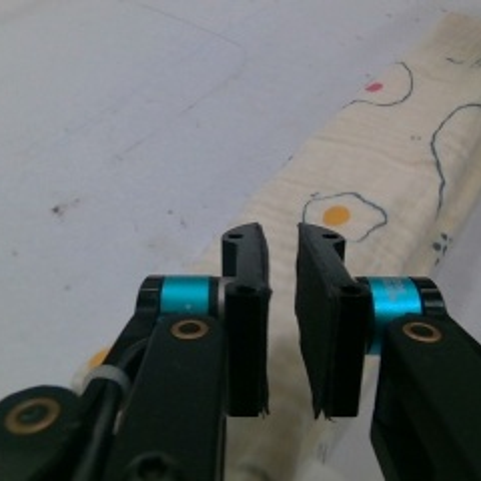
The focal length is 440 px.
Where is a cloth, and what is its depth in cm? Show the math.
Pixel: (381, 179)
Edge pixels: (273, 180), (428, 271)
Span in pixels = sqrt((428 - 273)**2 + (271 - 180)**2) = 180 px
True span ~ 7.6 cm
Distance = focal length * true span / span in pixels = 440 * 7.6 / 180 = 18.6 cm
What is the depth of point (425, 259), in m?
0.175
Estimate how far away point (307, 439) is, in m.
0.116
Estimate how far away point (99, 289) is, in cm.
17.5
